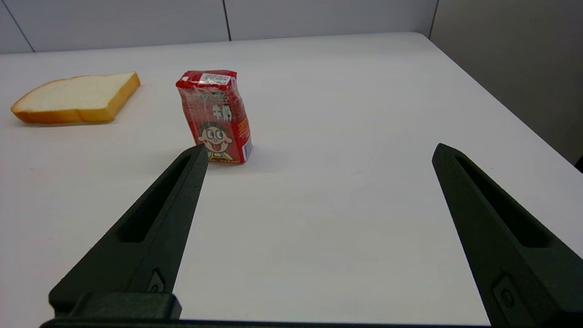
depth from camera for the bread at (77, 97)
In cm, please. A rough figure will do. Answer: 38 centimetres
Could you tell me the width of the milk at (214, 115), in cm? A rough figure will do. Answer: 5 centimetres
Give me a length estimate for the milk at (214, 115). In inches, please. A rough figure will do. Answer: 3 inches
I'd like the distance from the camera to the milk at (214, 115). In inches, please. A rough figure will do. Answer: 10 inches
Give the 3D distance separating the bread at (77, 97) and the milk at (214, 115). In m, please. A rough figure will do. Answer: 0.25 metres
